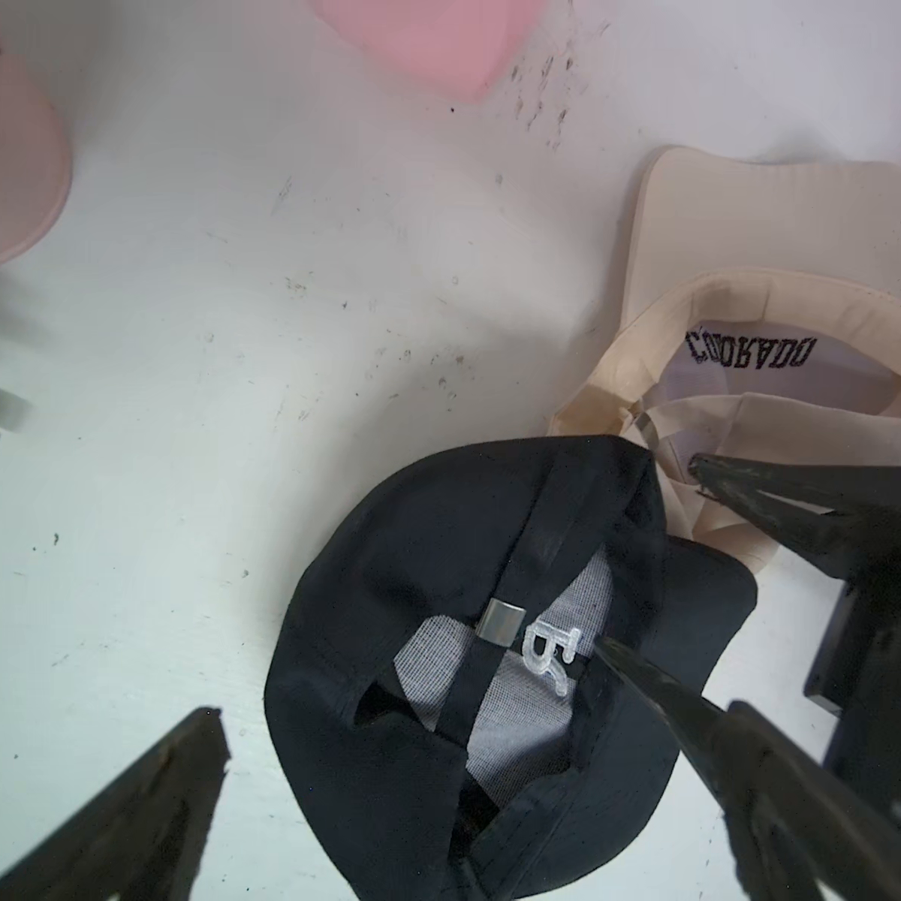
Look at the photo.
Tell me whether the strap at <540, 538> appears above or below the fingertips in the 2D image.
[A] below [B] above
[B] above
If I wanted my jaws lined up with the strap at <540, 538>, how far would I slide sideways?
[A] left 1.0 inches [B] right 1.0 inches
[B] right 1.0 inches
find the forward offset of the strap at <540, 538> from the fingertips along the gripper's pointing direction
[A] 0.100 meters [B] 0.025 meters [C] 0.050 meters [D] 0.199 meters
[A] 0.100 meters
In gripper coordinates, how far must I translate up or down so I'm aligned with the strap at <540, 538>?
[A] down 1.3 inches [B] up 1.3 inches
[A] down 1.3 inches
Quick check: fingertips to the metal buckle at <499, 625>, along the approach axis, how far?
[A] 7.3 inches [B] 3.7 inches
[B] 3.7 inches
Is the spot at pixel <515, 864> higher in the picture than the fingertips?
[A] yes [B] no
[B] no
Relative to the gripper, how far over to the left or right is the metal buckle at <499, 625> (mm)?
right 11 millimeters
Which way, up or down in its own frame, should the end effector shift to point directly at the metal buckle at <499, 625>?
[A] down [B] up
[A] down
